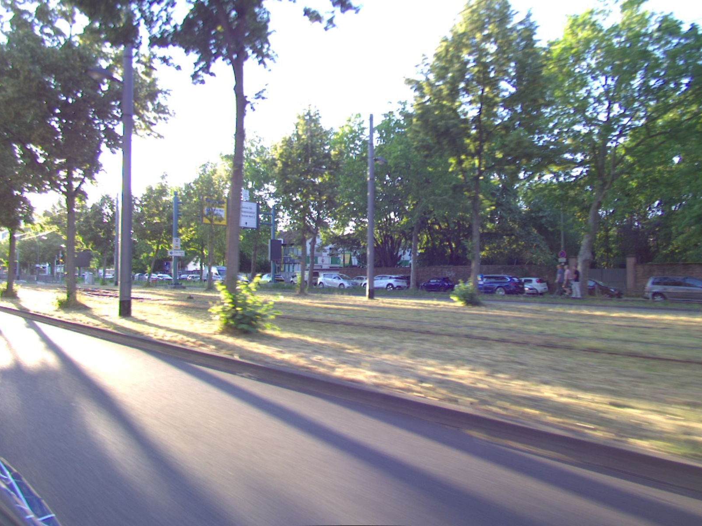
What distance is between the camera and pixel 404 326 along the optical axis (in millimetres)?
10702

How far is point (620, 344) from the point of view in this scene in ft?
26.6

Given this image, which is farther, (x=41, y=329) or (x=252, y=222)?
(x=252, y=222)

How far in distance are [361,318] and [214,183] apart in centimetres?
2109

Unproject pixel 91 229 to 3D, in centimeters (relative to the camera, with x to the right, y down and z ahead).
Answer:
(-2564, -322, 4368)

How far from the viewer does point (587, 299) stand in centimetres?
2254

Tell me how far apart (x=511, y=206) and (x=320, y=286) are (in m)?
21.0

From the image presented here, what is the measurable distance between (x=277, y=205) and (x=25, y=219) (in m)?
27.0

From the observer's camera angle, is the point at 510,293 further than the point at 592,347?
Yes

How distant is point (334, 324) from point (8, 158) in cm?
1814

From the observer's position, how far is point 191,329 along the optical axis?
977 centimetres

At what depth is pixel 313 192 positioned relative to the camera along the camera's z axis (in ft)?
70.7

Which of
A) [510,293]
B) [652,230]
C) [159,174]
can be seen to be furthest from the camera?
[652,230]

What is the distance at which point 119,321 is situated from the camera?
38.6ft

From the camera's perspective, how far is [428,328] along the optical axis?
405 inches

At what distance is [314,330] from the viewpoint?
10449 millimetres

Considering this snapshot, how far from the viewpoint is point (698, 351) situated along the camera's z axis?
24.2ft

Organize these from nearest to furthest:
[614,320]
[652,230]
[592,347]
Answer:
[592,347], [614,320], [652,230]

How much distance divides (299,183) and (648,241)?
128 feet

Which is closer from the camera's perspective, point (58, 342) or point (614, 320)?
point (58, 342)

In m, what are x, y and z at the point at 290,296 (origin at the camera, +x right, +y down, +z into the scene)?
(-3.33, 1.79, 24.29)

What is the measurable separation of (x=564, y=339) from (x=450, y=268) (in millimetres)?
37502

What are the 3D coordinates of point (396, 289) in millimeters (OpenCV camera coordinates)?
(3770, 2079, 35876)
